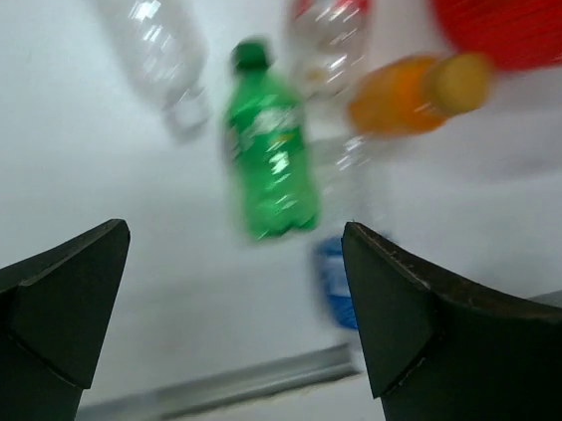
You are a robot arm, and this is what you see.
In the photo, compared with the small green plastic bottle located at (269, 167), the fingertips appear lower.
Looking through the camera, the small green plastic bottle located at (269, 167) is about 294mm away.
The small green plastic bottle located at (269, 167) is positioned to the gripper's right.
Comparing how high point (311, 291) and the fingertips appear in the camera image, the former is lower.
